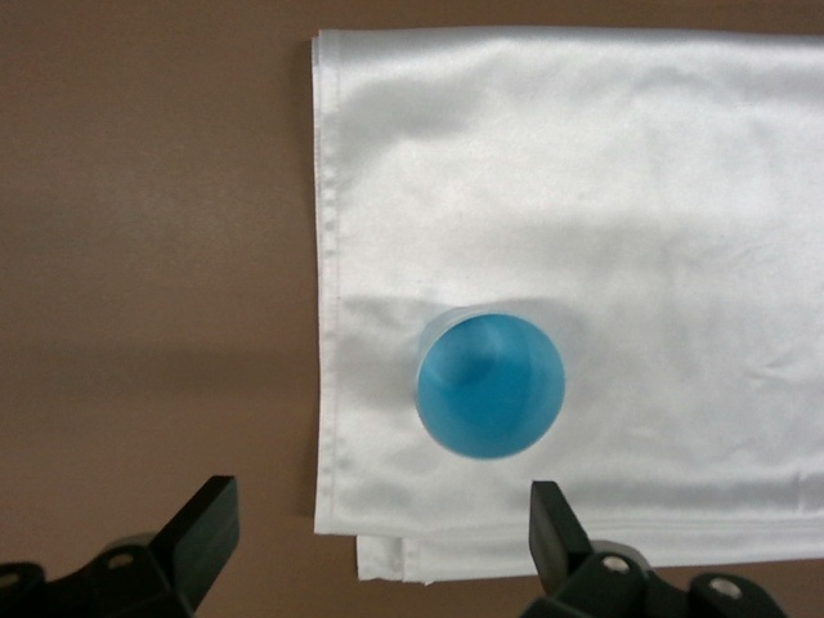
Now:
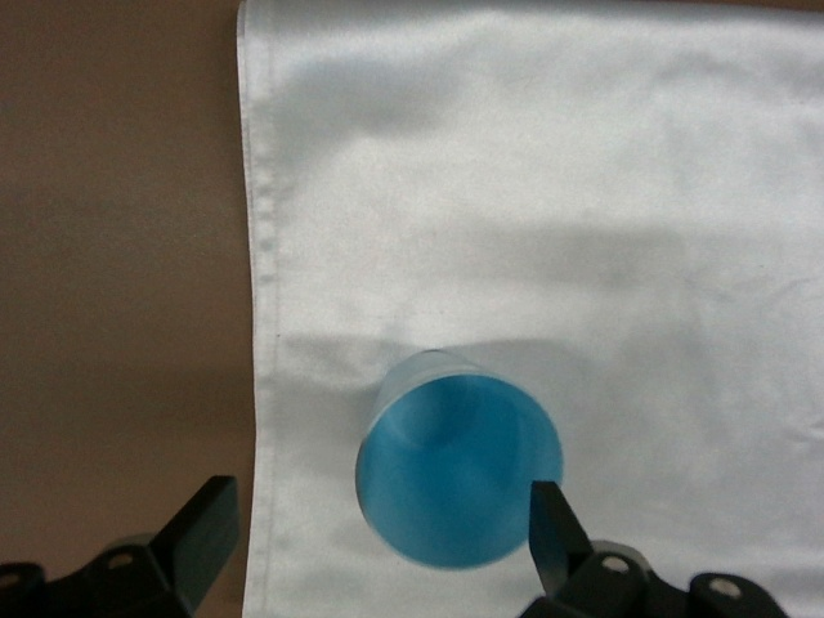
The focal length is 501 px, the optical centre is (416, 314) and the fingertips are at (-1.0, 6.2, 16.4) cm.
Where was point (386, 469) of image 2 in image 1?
[430, 396]
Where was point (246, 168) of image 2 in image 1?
[316, 165]
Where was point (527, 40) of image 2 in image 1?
[532, 61]
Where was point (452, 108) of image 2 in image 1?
[474, 116]
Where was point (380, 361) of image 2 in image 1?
[419, 316]
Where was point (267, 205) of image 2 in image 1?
[331, 194]
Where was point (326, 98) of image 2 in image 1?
[378, 110]
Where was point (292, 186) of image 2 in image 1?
[350, 179]
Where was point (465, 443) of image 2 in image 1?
[487, 382]
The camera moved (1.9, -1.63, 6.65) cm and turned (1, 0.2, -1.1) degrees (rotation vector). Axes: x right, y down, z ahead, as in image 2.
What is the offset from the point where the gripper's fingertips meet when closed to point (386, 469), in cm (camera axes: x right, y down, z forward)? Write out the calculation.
Same point in image 1: (430, 396)
Lens distortion: small
Corrected for the turn = (430, 396) rotated by (-1, -0.2, 1.1) degrees = (427, 405)
Parallax in y = 405 - 469 = -64 px
Pixels from centre = 405 - 314 = 91 px
Depth = (focal length × move down - pixels from centre × move ahead) / parallax = (501 × (-1.63) - 91 × 6.65) / (-64) = (-816.63 - 605.15) / (-64) = -1421.78 / (-64) = 22.2 cm
Right of the camera = (x - centre x) × depth / focal length = (386 - 416) × 22.2 / 501 = -1.3 cm
Down from the camera = (y - centre y) × depth / focal length = (469 - 314) × 22.2 / 501 = 6.9 cm
From the fingertips = (right, down, depth) - fingertips = (-1.3, 6.9, 22.2) - (-1.0, 6.2, 16.4) = (-0.3, 0.7, 5.8) cm
Between the fingers? no
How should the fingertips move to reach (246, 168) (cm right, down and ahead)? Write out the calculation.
Same point in image 1: (316, 165)
Lens distortion: small
Corrected for the turn = (316, 165) rotated by (-1, -0.2, 1.1) degrees = (317, 172)
Parallax in x = 317 - 246 = 71 px
Pixels from centre = 317 - 416 = -99 px
Depth = (focal length × move right - pixels from centre × move ahead) / parallax = (501 × 1.9 - (-99) × 6.65) / 71 = (951.9 - (-658.35)) / 71 = 1610.25 / 71 = 22.7 cm
Right of the camera = (x - centre x) × depth / focal length = (246 - 416) × 22.7 / 501 = -7.7 cm
Down from the camera = (y - centre y) × depth / focal length = (168 - 314) × 22.7 / 501 = -6.6 cm
From the fingertips = (right, down, depth) - fingertips = (-7.7, -6.6, 22.7) - (-1.0, 6.2, 16.4) = (-6.7, -12.8, 6.3) cm
Between the fingers? no
